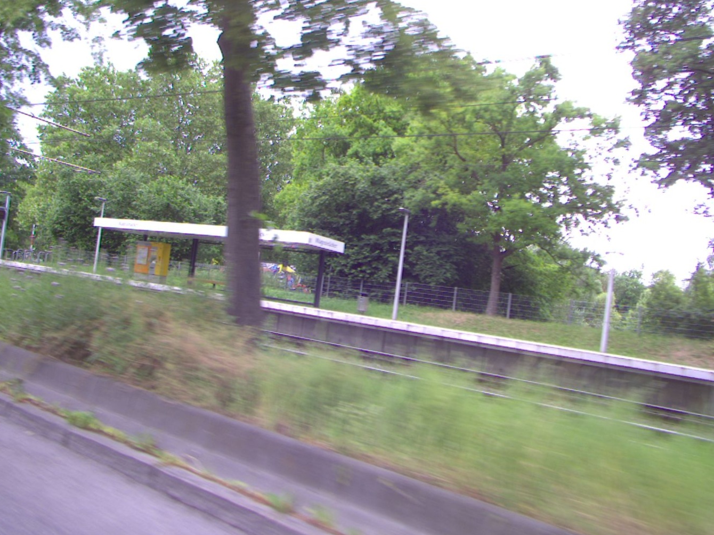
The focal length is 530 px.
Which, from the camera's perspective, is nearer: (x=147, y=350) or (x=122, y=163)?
(x=147, y=350)

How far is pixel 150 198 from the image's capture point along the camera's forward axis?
35.2 metres

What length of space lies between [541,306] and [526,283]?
265cm

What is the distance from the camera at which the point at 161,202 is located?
108 ft

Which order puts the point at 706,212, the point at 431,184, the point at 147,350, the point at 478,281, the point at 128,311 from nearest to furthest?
the point at 147,350 < the point at 128,311 < the point at 706,212 < the point at 431,184 < the point at 478,281

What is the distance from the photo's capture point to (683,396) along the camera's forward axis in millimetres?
13093

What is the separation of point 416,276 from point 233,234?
77.8 ft

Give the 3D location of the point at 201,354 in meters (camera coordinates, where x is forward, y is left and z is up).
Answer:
(4.74, 1.39, -0.76)

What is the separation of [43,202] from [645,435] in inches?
1873

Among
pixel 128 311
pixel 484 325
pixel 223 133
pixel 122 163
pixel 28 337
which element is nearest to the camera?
pixel 128 311

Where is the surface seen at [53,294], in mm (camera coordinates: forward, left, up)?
(5881, 3311, -289)

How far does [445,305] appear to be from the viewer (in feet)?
94.9

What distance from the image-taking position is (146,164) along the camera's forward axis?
137ft

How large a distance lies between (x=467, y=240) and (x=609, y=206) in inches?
255

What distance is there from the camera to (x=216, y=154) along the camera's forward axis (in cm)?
5104

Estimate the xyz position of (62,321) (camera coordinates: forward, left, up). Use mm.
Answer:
(5452, 2980, -535)

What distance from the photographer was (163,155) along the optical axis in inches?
1576

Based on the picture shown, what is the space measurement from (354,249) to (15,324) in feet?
69.5

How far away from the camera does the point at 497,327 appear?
20.5 meters

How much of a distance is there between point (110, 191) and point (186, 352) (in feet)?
115

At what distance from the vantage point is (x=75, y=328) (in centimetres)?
535

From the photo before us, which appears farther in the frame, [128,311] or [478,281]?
[478,281]

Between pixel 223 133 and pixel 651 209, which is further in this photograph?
pixel 651 209
